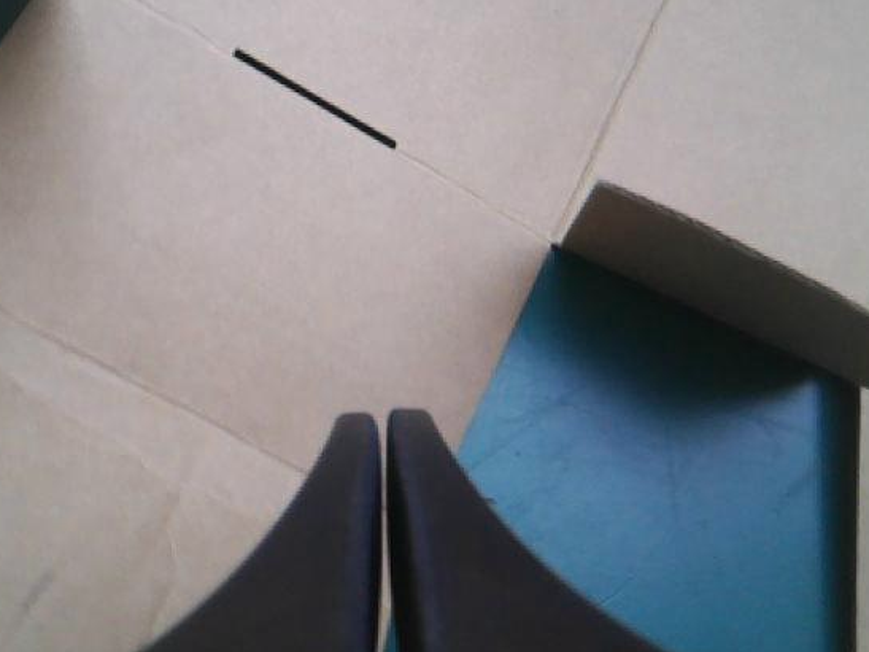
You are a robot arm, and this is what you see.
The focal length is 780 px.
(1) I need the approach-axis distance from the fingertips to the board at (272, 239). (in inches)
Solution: Approx. 5.7 inches.
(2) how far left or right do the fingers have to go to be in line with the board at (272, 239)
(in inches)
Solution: Left 1.4 inches.
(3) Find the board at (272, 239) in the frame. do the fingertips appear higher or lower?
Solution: Lower.
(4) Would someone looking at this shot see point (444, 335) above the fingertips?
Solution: Yes.
